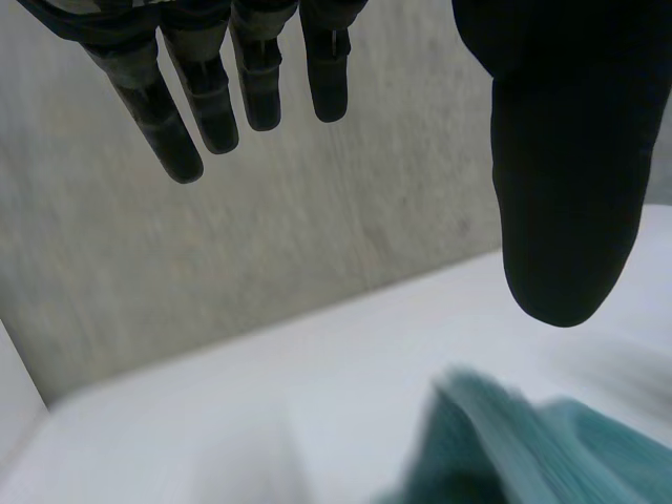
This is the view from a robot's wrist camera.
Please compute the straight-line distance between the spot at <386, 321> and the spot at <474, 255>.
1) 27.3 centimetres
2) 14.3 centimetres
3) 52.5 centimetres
1) 27.3 centimetres
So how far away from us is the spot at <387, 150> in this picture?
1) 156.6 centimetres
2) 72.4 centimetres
2) 72.4 centimetres
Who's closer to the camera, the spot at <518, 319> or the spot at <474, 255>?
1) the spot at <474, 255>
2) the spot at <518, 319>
2) the spot at <518, 319>
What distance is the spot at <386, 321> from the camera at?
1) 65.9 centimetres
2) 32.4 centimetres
1) 65.9 centimetres
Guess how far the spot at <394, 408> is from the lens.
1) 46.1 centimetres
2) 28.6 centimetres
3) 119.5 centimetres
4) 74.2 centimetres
1) 46.1 centimetres
